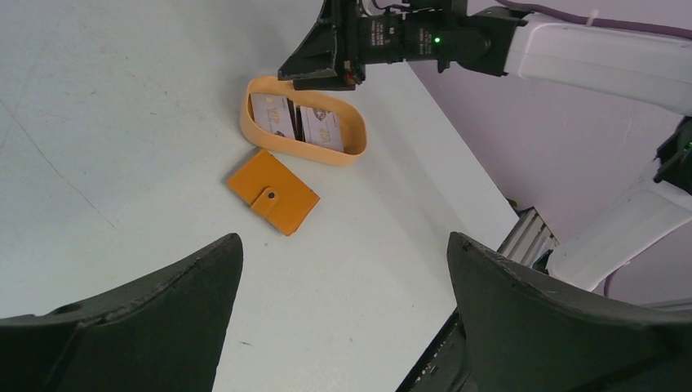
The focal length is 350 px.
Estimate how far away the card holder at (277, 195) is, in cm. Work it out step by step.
True size: about 10.4 cm
Edge pixels: (243, 165), (303, 219)
Size in pixels = sqrt((303 - 243)^2 + (219 - 165)^2) = 81 px
Depth = focal length * true size / size in pixels = 350 * 10.4 / 81 = 44.9 cm
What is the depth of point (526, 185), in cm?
80.0
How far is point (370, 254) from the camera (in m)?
0.515
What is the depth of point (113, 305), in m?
0.074
